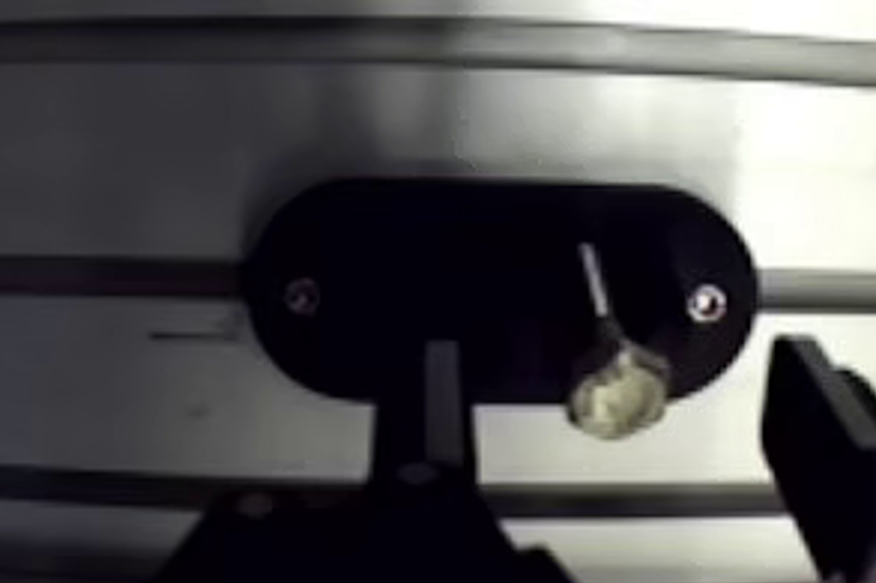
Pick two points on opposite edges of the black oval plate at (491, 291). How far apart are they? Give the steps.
Actual size: about 10.5 cm
Opposite edges: (239, 283), (756, 302)
Apparent size = sqrt((756 - 239)^2 + (302 - 283)^2) = 517 px
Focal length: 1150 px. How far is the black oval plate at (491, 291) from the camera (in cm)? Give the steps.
Distance from the camera = focal length * actual size / apparent size = 1150 * 10.5 / 517 = 23.4 cm
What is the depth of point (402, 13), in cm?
22.2
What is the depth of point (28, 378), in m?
0.242
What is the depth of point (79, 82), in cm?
22.5
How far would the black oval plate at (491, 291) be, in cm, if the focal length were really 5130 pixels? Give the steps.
Distance from the camera = focal length * actual size / apparent size = 5130 * 10.5 / 517 = 104.2 cm
